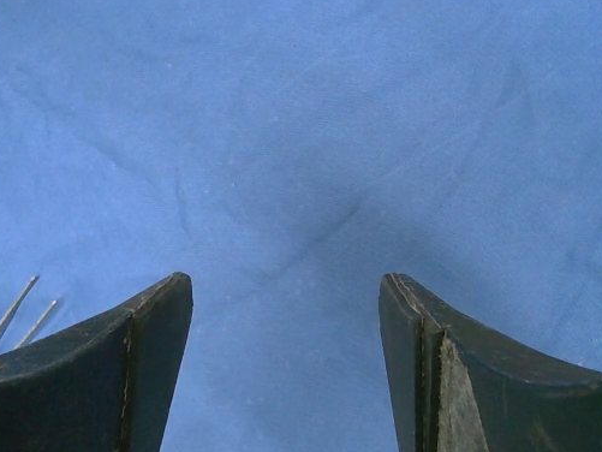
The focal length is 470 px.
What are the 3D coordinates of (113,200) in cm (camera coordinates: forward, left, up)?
(26.2, 10.3, 1.4)

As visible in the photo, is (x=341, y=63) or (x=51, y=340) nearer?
(x=51, y=340)

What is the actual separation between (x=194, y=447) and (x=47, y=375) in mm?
209

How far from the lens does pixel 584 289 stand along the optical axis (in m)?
0.214

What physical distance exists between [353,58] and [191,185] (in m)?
0.107

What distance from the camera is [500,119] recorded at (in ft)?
0.731

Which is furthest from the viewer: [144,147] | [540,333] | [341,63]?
[144,147]

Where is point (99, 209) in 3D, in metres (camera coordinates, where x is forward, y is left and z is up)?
(0.264, 0.112, 0.009)

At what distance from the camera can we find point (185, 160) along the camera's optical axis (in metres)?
0.254

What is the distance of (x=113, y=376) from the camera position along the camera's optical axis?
87mm

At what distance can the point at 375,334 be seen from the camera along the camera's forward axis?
0.232 meters

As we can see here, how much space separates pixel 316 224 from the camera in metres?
0.239

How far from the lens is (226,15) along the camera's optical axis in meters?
0.251

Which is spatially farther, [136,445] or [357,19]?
[357,19]

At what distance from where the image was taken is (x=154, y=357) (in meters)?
0.110

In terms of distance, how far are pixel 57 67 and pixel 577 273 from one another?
0.295 meters

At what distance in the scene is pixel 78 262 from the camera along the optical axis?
0.266m

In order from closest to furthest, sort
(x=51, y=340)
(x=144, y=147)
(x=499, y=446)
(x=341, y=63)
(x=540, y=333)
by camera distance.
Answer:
(x=499, y=446) → (x=51, y=340) → (x=540, y=333) → (x=341, y=63) → (x=144, y=147)

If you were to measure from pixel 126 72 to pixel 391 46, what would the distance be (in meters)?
0.144

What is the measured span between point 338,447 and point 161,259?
0.134 meters

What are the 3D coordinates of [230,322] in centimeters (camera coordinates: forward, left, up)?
(24.8, 3.7, -5.1)

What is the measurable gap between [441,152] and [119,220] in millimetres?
174

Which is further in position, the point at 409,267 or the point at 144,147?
the point at 144,147
